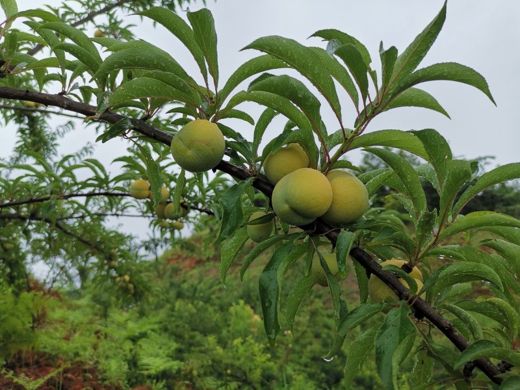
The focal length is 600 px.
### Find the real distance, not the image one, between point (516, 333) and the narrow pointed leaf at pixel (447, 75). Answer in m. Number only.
0.259

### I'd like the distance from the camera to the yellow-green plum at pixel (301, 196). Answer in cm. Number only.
50.1

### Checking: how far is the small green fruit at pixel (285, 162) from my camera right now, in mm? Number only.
549

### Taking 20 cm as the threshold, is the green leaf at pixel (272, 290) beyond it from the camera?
Yes

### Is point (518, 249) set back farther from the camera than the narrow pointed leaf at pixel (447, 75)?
Yes

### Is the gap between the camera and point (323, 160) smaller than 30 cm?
No

